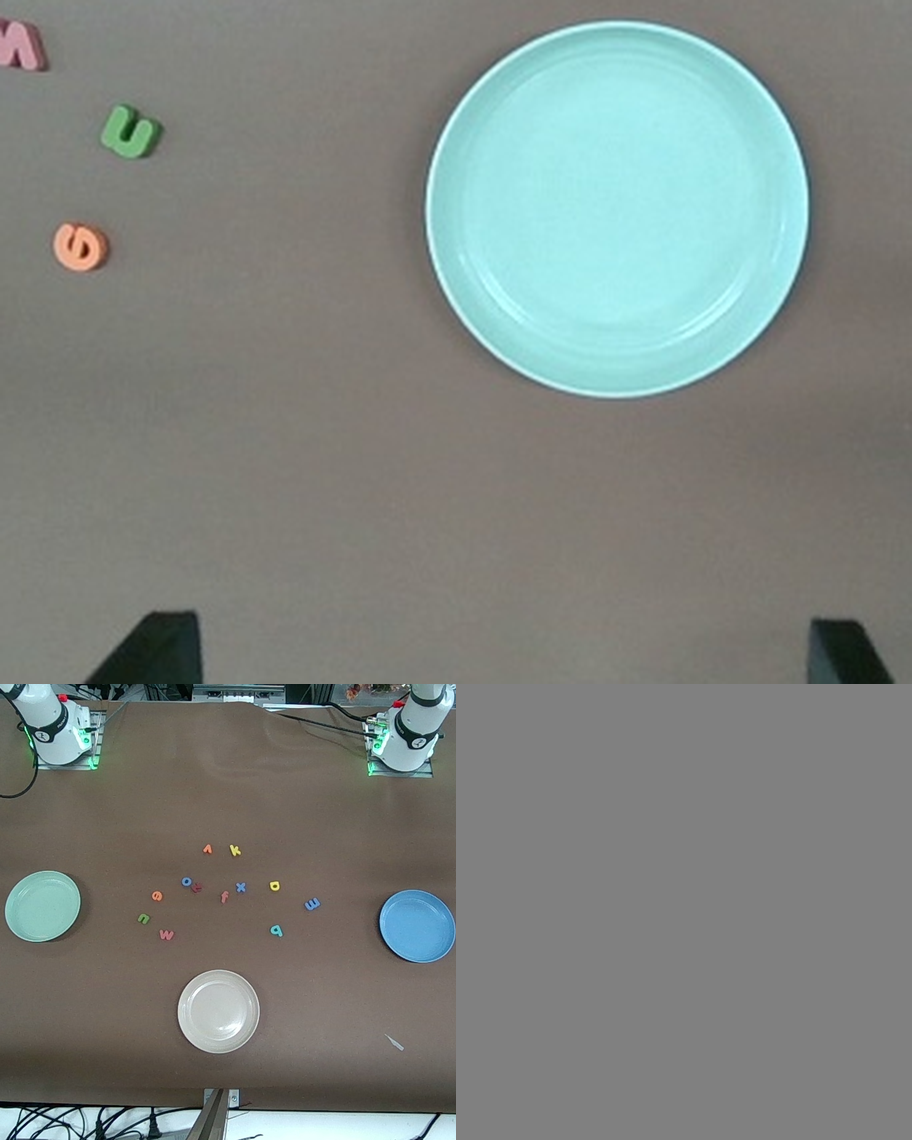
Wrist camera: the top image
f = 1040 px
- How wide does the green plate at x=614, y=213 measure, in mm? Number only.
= 199
